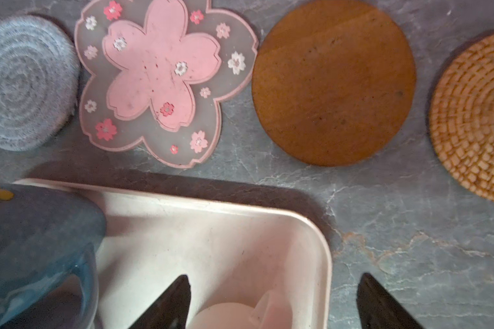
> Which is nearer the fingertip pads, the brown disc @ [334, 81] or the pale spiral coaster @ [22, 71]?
The nearer one: the brown disc.
